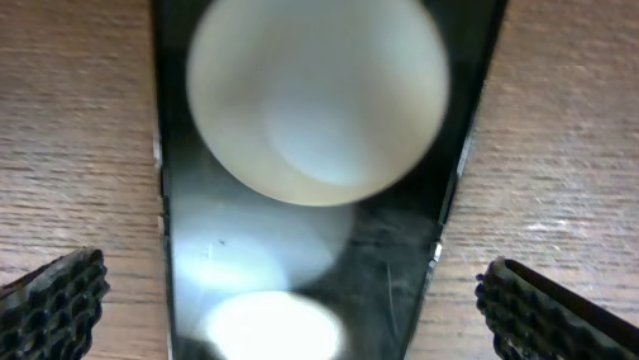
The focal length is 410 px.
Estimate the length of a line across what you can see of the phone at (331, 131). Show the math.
Real span ≈ 7.7 cm
Opposite edges: (160, 131), (468, 131)
Span in the image = 468 − 160 = 308 px
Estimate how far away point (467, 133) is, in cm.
10.1
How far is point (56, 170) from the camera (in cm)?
11.2
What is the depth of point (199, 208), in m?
0.111
